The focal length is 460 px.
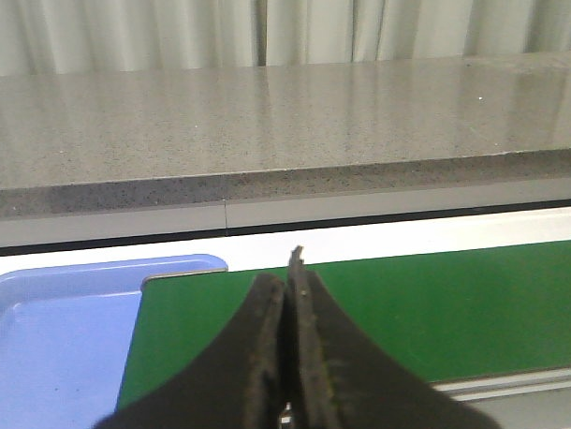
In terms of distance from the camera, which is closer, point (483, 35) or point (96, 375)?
point (96, 375)

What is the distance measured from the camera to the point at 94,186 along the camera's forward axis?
1.832 ft

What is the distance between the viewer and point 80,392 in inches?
15.87

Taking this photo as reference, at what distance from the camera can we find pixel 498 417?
35.6cm

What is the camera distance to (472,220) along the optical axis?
0.645 m

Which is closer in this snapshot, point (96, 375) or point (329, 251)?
point (96, 375)

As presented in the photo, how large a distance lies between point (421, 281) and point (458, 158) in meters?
0.260

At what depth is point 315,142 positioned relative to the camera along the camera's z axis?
2.196 ft

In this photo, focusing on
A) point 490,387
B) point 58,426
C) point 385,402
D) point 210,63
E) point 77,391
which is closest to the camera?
point 385,402

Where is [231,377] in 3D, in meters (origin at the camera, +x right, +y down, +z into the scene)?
(-0.008, 0.024, 0.070)

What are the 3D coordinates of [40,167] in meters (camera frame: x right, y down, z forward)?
(-0.318, -0.062, 0.599)

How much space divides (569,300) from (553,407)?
0.300 feet

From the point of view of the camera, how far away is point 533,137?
0.669m

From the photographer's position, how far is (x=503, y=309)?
38.7 cm

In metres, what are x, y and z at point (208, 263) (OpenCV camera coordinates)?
(-0.087, 0.055, 0.519)

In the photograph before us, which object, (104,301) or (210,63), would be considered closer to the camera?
(104,301)

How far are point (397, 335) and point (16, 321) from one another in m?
0.384

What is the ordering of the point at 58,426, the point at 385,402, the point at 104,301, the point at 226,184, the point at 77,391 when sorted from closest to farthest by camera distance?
the point at 385,402 → the point at 58,426 → the point at 77,391 → the point at 104,301 → the point at 226,184

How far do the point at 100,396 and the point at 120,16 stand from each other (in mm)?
904

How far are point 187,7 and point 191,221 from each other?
0.661m

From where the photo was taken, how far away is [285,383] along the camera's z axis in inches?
3.86

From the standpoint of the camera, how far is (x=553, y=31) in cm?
119.8

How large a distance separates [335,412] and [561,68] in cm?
120.7
